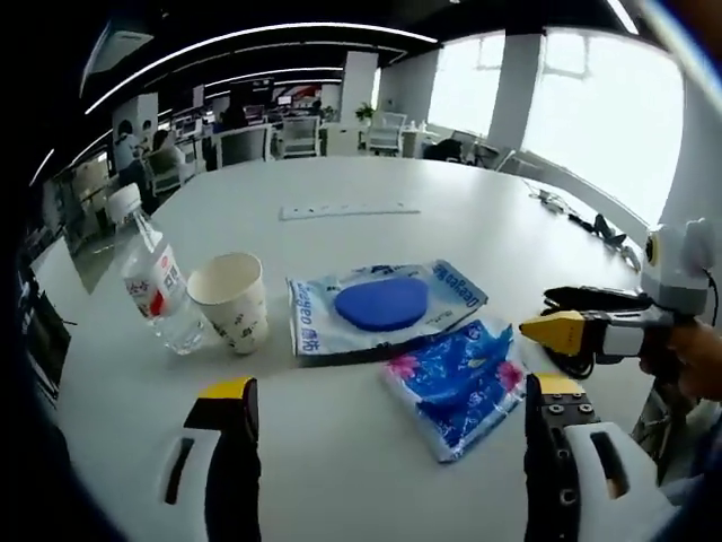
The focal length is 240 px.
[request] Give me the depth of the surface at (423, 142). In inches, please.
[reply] That's 110.8in.
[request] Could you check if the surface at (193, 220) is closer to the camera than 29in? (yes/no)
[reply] Yes
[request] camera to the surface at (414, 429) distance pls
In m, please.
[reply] I'd estimate 0.169m.
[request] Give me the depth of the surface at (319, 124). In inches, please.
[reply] The depth is 99.2in.
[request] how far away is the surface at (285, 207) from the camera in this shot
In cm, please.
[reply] I'd estimate 46.4cm.
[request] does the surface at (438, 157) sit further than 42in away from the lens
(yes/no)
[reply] Yes
